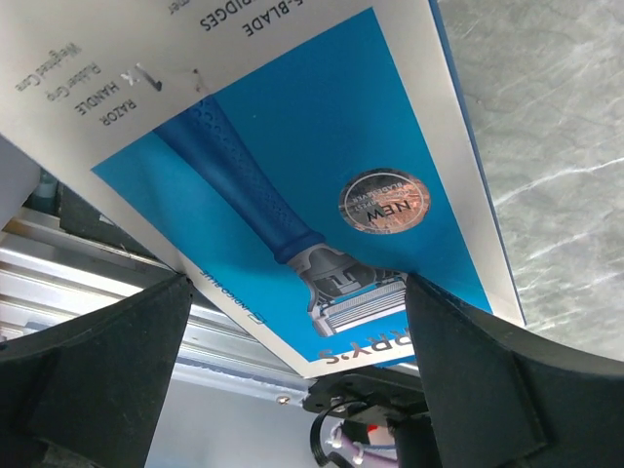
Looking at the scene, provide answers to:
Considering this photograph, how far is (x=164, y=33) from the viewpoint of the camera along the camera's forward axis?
0.266ft

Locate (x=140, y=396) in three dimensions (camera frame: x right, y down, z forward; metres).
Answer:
(-0.049, 0.046, 0.109)

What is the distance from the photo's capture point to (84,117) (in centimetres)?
9.4

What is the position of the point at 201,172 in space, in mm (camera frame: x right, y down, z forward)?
(-31, -18, 107)

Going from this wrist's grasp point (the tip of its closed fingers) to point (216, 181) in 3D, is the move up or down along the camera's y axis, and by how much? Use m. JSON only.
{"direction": "up", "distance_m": 0.033}

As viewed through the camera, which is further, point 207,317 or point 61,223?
point 207,317

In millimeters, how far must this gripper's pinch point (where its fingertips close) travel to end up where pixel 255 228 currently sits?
36

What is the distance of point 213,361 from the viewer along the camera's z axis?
0.809 ft

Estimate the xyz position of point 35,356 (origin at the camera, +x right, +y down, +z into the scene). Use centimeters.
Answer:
(-5.0, 2.2, 6.8)

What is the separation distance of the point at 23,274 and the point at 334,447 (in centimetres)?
27.8

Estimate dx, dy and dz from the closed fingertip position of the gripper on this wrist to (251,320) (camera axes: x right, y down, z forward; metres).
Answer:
(-0.019, 0.017, 0.011)

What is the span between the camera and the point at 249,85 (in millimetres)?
90

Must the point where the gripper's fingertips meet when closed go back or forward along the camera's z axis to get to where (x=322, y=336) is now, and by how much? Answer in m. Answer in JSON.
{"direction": "forward", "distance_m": 0.021}

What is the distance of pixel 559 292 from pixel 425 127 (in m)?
0.161

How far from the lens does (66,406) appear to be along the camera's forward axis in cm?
7.6

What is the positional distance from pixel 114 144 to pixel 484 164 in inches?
5.02

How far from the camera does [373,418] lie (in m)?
0.299

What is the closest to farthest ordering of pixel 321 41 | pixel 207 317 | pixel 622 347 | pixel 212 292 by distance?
pixel 321 41 < pixel 212 292 < pixel 207 317 < pixel 622 347

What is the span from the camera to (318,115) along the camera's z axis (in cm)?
9.7

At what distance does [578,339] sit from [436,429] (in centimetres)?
18.6

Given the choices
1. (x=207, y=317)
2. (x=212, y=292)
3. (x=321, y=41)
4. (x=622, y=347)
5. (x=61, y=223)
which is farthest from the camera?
(x=622, y=347)

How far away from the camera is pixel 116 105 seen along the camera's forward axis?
9.3 centimetres

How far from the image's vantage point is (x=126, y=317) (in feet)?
0.325

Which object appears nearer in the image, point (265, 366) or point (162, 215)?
point (162, 215)

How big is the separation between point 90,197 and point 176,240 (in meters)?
0.028

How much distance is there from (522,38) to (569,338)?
0.663 ft

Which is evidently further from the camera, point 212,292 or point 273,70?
point 212,292
